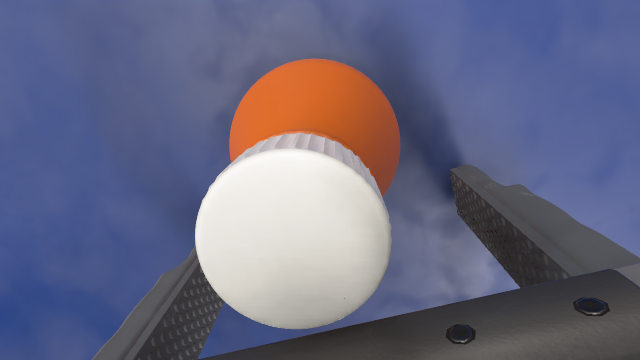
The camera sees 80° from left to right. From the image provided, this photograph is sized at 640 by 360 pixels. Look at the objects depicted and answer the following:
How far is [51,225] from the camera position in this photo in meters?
0.199

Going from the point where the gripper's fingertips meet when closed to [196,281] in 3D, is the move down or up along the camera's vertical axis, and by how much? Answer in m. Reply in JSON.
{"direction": "down", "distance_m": 0.019}

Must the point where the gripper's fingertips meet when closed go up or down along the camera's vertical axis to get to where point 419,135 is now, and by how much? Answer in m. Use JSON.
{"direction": "up", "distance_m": 0.041}

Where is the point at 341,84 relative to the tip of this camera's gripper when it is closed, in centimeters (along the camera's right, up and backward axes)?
(-0.3, 5.0, 6.4)

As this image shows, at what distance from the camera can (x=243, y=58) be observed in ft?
0.567

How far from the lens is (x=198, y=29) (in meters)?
0.170

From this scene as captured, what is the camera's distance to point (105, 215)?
0.196m

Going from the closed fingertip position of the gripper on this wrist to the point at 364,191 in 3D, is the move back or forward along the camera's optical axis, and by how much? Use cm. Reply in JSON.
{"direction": "back", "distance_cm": 12.3}

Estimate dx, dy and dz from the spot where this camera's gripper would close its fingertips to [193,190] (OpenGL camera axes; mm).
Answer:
(-73, 15, -7)

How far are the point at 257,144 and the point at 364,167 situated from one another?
0.021 metres

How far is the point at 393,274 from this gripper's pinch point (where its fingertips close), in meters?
0.044

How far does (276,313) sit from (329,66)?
0.089 meters

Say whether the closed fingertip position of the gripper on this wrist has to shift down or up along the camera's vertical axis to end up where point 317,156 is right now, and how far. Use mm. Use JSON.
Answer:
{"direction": "up", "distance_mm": 24}

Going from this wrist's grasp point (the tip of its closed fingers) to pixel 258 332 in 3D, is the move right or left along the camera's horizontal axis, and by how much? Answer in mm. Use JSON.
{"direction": "left", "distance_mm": 44}

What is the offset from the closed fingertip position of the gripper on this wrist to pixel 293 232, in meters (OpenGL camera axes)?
(-0.014, 0.011, 0.121)

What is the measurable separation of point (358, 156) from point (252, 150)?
2.3 cm

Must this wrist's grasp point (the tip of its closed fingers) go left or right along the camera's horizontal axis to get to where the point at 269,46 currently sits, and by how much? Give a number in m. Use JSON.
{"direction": "left", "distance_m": 0.032}

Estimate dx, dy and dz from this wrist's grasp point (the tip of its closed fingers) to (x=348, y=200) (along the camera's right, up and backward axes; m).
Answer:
(-0.005, 0.017, 0.123)

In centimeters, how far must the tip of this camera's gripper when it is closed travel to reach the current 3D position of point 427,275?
5.8

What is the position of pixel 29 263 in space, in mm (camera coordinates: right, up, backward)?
(-156, -45, -205)
